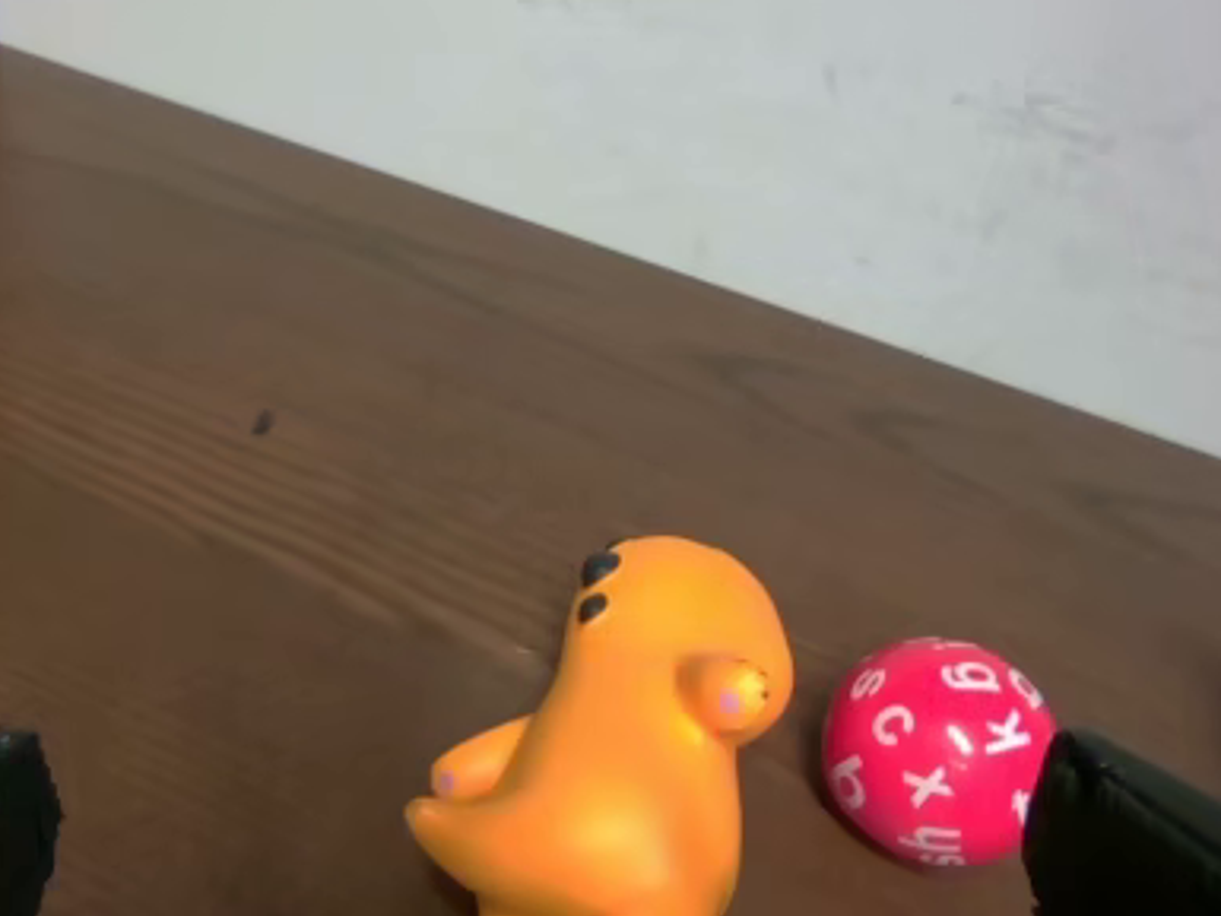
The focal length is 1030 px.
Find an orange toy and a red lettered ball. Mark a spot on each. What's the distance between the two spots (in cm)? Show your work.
Orange toy: at (585, 816), depth: about 22.2 cm
Red lettered ball: at (943, 727), depth: about 28.2 cm
Difference in the image plane: about 10.2 cm
Depth difference = 28.2 - 22.2 = 6.0 cm
Straight-line distance = sqrt(difference in the image plane^2 + depth difference^2) = sqrt(10.2^2 + 6.0^2) = 11.8 cm
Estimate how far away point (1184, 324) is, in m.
0.55
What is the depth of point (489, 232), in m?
0.61
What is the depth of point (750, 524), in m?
0.43
